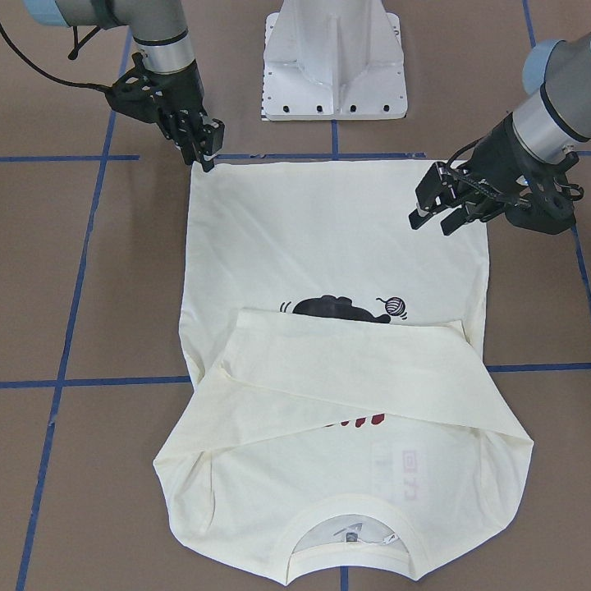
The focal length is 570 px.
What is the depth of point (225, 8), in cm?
113.2
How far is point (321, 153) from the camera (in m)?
1.00
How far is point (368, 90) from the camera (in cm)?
104.4
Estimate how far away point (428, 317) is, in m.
0.87
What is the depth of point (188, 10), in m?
1.13
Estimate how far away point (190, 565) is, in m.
0.72
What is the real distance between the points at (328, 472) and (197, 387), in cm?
21.9
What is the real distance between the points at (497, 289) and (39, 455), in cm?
70.1
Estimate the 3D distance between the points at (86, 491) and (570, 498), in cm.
65.1
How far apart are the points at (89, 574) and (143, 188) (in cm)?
58.7
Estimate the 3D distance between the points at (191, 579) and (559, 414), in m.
0.54
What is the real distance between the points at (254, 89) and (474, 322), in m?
0.60
